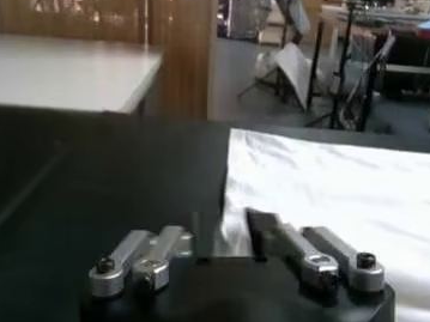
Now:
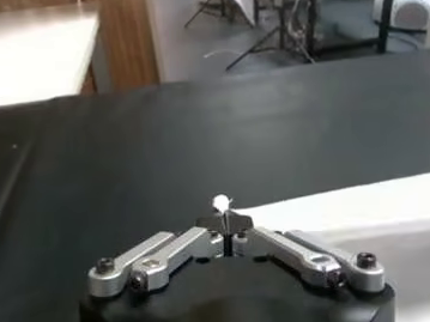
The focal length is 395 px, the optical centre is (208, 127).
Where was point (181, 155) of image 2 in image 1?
[218, 183]
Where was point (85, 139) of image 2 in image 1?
[126, 150]
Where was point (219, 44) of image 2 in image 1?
[267, 120]
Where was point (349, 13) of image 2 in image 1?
[403, 117]
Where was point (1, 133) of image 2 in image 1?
[48, 129]
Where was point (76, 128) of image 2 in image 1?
[119, 139]
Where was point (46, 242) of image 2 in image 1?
[63, 230]
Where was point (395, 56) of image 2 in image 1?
out of view
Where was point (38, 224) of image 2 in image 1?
[60, 213]
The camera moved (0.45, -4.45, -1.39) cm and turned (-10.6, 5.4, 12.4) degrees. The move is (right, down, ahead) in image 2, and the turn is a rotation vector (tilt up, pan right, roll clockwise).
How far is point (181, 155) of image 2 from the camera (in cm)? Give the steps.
Match in image 1: (218, 183)
Lens distortion: small
Corrected for the turn = (218, 183) rotated by (10.6, -5.4, -12.4) degrees = (185, 111)
Disparity in y = 111 - 155 = -44 px
Pixels from centre = 111 - 127 = -16 px
Depth = (focal length * move down - pixels from centre * move ahead) / disparity = (395 * (-4.45) - (-16) * (-1.39)) / (-44) = (-1757.75 - 22.24) / (-44) = -1779.99 / (-44) = 40.5 cm
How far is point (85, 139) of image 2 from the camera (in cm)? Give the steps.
Match in image 1: (126, 150)
Lens distortion: small
Corrected for the turn = (126, 150) rotated by (10.6, -5.4, -12.4) degrees = (85, 99)
Disparity in y = 99 - 139 = -40 px
Pixels from centre = 99 - 127 = -28 px
Depth = (focal length * move down - pixels from centre * move ahead) / disparity = (395 * (-4.45) - (-28) * (-1.39)) / (-40) = (-1757.75 - 38.92) / (-40) = -1796.67 / (-40) = 44.9 cm
